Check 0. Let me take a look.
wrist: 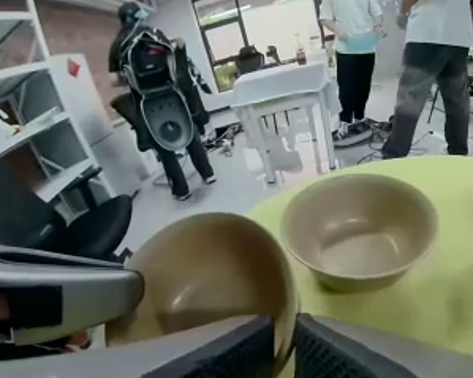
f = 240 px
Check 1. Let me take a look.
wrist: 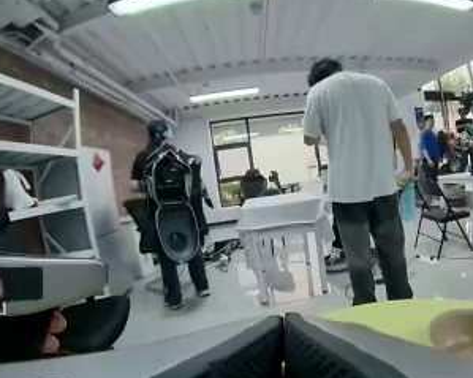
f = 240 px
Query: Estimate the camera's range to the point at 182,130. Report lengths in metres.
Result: 5.15 m or so.
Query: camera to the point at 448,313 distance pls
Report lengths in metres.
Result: The camera is 0.23 m from the point at 448,313.
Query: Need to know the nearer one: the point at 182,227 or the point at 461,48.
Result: Closer: the point at 182,227
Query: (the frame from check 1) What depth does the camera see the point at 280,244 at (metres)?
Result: It's roughly 3.25 m from the lens.
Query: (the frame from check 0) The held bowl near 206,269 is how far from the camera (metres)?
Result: 0.15 m from the camera.
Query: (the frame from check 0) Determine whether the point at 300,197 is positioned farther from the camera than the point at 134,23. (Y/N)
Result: N
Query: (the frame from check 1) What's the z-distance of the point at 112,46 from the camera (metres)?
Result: Estimated at 2.85 m.
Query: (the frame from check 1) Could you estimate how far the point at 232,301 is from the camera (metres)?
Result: Roughly 1.99 m from the viewpoint.
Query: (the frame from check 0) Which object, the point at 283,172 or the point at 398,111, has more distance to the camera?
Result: The point at 283,172 sits farther back.
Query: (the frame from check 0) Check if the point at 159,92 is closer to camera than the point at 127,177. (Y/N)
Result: Y
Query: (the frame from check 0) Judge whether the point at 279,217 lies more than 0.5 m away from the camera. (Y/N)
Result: N
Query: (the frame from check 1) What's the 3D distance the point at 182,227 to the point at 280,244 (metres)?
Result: Estimated: 1.70 m.
